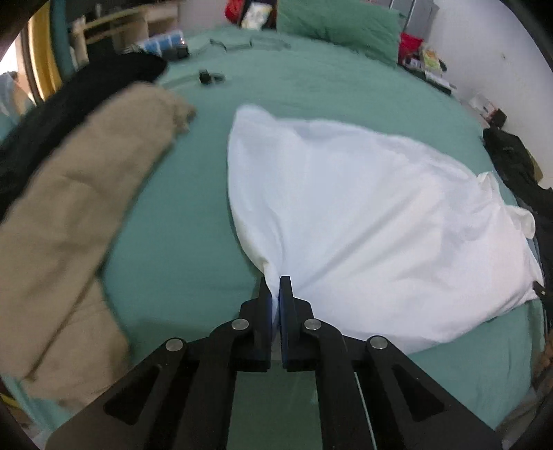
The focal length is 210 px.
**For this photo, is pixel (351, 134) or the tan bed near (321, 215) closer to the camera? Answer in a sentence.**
I don't see the tan bed anywhere in the frame.

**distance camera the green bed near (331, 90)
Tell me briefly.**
Somewhere near 30.6 cm.

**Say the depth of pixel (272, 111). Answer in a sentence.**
Its depth is about 23.3 cm.

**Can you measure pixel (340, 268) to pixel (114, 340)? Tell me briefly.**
Roughly 14.3 cm.

